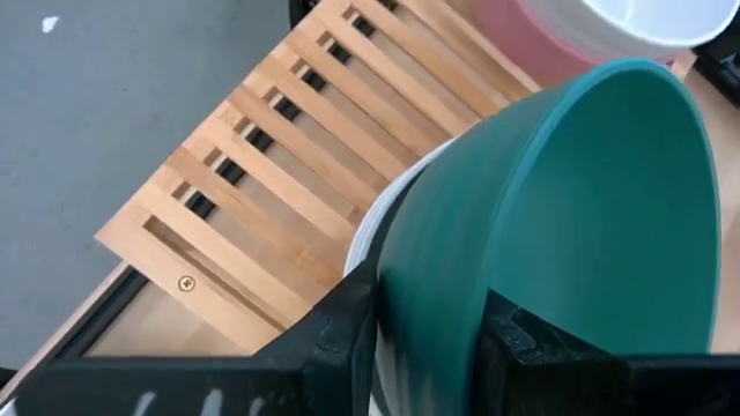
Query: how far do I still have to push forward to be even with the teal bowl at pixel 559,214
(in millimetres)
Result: About 54 mm
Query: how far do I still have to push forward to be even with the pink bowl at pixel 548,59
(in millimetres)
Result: About 135 mm
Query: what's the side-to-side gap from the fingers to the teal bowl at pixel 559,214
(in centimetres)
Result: 7.0 cm to the right
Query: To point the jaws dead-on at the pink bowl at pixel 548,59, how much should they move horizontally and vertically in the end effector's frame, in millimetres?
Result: 91 mm to the right and 65 mm up
